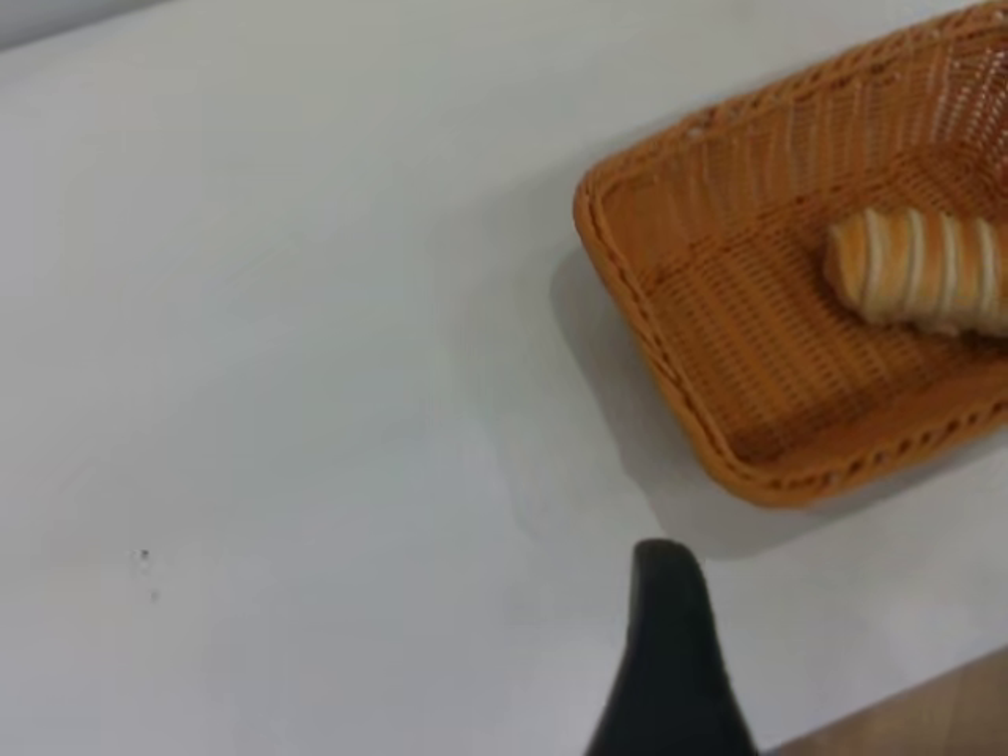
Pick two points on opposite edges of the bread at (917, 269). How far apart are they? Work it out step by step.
Physical size ~ 6.0 cm
Edge pixels: (913, 323), (922, 212)
Size in the image = sqrt((922 - 913)**2 + (323 - 212)**2) = 111 px
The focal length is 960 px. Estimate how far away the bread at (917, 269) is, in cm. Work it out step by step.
Depth = focal length * physical size / size in the image = 960 * 6.0 / 111 = 51.9 cm
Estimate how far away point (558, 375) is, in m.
0.54
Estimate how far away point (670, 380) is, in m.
0.44
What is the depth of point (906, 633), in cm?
48.1
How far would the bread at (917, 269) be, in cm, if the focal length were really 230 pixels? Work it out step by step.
Depth = focal length * physical size / size in the image = 230 * 6.0 / 111 = 12.4 cm
